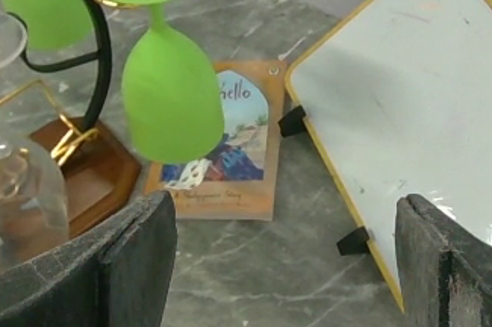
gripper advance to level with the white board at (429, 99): 0.280 meters.
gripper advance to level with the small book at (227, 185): 0.247 meters.
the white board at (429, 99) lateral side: Right.
